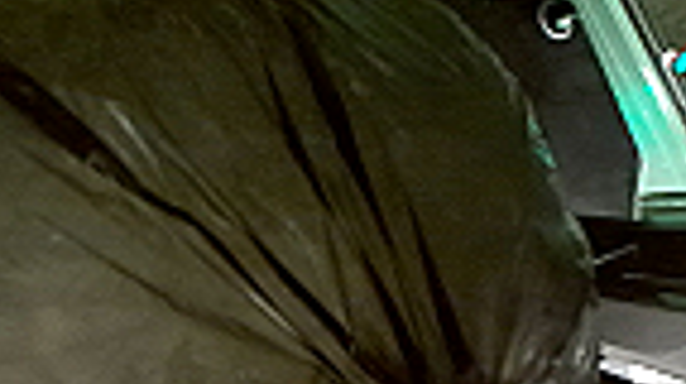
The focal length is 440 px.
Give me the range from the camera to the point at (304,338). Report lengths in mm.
121mm or so.
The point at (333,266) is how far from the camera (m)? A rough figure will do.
0.12m, roughly.
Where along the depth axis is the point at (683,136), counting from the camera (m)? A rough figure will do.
0.55m from the camera.
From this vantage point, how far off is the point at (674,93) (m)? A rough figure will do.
About 0.55m.
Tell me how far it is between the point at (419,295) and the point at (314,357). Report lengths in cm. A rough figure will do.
approx 3cm
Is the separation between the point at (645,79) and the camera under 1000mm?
yes
